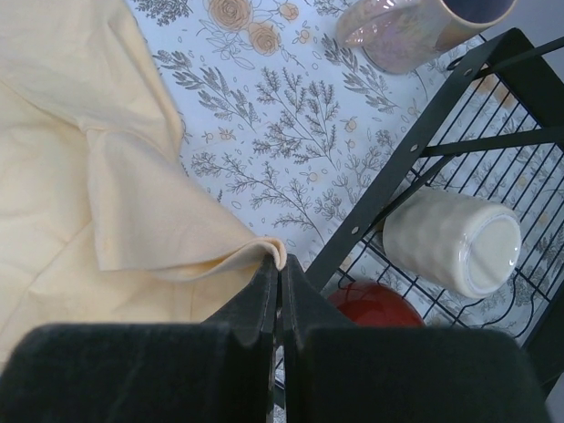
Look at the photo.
Which of the spot at pixel x=33, y=170 and the spot at pixel x=536, y=24 is at the greater distance from the camera?
Options: the spot at pixel x=536, y=24 | the spot at pixel x=33, y=170
-> the spot at pixel x=536, y=24
Distance of the spot at pixel x=494, y=81 from the lens?
Options: 41 cm | 21 cm
-> 41 cm
Can you tell me whether the spot at pixel x=251, y=201 or the spot at pixel x=482, y=304 is closer to the camera?
Options: the spot at pixel x=251, y=201 | the spot at pixel x=482, y=304
-> the spot at pixel x=251, y=201
